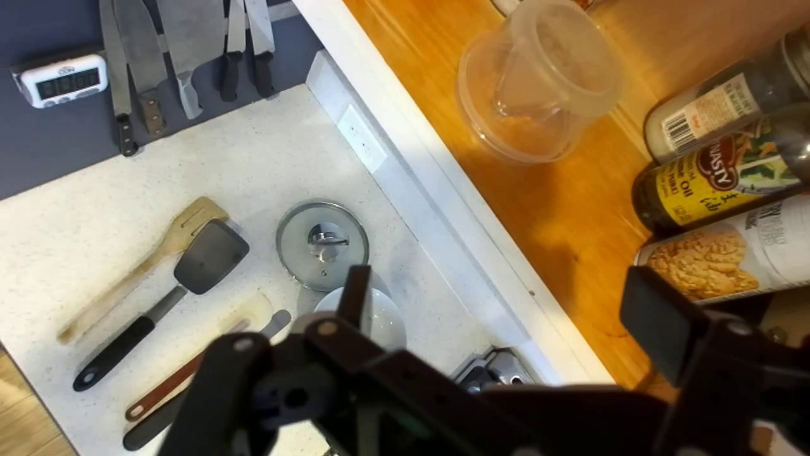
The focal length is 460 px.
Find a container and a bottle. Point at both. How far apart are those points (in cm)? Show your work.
Container: pixel (538, 86), depth ≈ 30.9 cm
Bottle: pixel (747, 170), depth ≈ 32.6 cm
Offset across the image ≈ 16.0 cm
Depth offset = 32.6 − 30.9 = 1.7 cm
Straight-line distance = √(offset across the image² + depth offset²) = √(16.0² + 1.7²) = 16.1 cm
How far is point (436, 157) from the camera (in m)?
0.355
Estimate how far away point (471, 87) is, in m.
0.346
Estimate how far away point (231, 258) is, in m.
0.743
